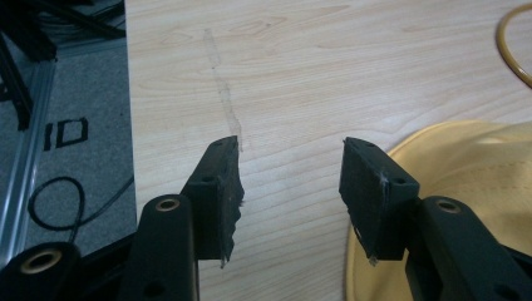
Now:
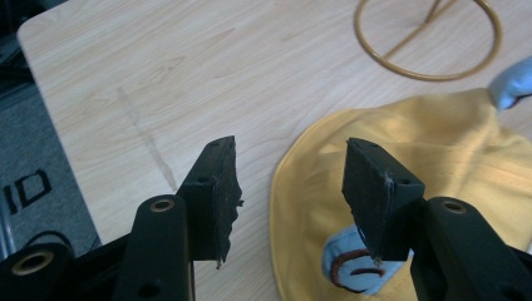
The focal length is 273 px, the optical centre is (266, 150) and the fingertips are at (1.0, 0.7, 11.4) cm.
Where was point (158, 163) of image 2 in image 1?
[228, 115]
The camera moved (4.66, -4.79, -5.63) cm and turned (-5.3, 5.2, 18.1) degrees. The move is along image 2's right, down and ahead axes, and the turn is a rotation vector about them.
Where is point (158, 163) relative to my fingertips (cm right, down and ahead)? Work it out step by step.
Same point in image 1: (228, 115)
Lens distortion: small
With the camera's turn undone = (228, 115) rotated by (5.3, -5.2, -18.1) degrees = (189, 107)
Disparity in y = 107 - 163 = -56 px
Pixels from centre = 107 - 150 = -43 px
Depth = (focal length * move down - pixels from centre * move ahead) / disparity = (273 * (-4.79) - (-43) * (-5.63)) / (-56) = (-1307.67 - 242.09) / (-56) = -1549.76 / (-56) = 27.7 cm
Right of the camera = (x - centre x) * depth / focal length = (158 - 266) * 27.7 / 273 = -11.0 cm
Down from the camera = (y - centre y) * depth / focal length = (163 - 150) * 27.7 / 273 = 1.3 cm
From the fingertips = (right, down, depth) - fingertips = (-11.0, 1.3, 27.7) - (1.0, 0.7, 11.4) = (-12.0, 0.6, 16.3) cm
Between the fingers? no
